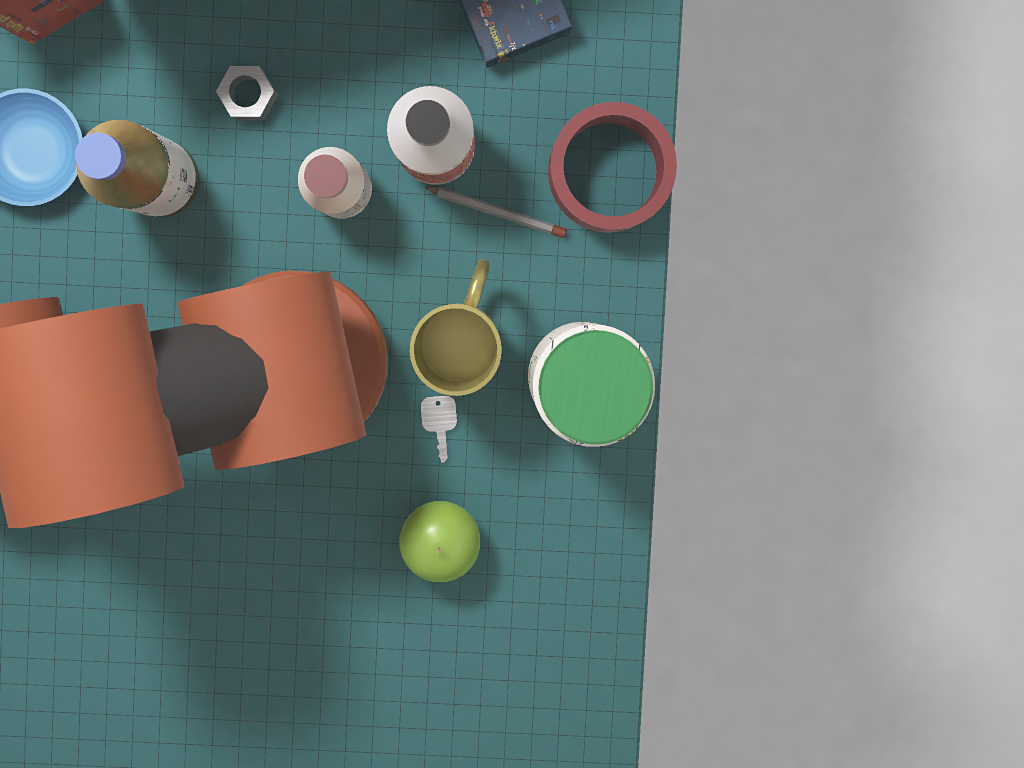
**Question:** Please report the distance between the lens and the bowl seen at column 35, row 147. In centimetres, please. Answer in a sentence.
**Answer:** Relative to the camera, the bowl seen at column 35, row 147 sits at a depth of 105 cm.

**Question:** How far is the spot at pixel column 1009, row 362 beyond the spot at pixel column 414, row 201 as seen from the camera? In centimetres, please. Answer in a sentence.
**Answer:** The spot at pixel column 1009, row 362 is more remote from the camera than the spot at pixel column 414, row 201 by 75 cm.

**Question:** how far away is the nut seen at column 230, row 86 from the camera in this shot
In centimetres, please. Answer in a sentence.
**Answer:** Seen from the camera, the nut seen at column 230, row 86 lies at a depth of 104 cm.

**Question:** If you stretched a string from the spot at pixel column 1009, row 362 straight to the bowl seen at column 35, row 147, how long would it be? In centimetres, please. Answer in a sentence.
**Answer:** As the crow flies, the spot at pixel column 1009, row 362 to the bowl seen at column 35, row 147 is 130 cm.

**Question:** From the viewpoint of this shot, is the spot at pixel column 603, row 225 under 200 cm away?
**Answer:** yep

